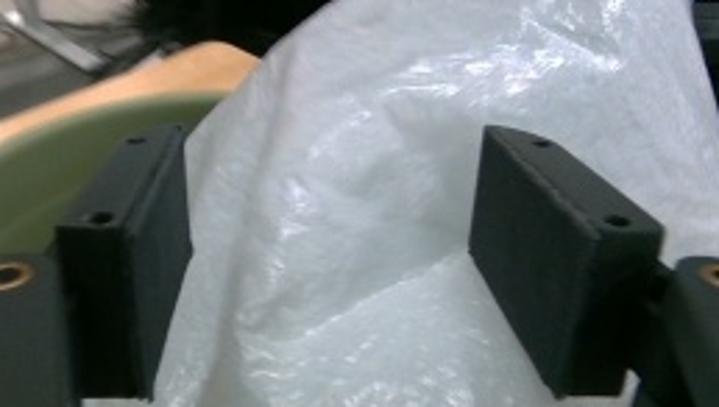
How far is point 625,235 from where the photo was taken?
0.079m

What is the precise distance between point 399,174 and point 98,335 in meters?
0.076

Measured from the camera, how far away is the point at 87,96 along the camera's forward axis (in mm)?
602

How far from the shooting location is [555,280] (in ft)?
0.288

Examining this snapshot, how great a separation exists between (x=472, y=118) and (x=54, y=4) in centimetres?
250.4

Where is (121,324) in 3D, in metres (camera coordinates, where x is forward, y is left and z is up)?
(0.079, 0.032, -0.016)

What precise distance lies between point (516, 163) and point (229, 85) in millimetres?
596

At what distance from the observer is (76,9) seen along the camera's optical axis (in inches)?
86.54

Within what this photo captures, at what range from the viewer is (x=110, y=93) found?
2.005ft

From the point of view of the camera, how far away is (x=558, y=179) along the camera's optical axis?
9.1cm

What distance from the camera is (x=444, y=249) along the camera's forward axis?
0.437 ft

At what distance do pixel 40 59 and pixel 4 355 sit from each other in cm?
211.5

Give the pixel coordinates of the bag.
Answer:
(430, 135)

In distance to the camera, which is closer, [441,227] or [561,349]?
[561,349]

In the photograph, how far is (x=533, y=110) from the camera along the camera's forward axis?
0.452 feet

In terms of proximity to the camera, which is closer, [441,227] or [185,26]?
[441,227]

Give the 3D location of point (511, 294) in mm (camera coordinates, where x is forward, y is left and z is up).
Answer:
(102, -24, -15)

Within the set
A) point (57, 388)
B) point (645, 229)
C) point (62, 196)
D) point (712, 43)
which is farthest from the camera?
point (62, 196)
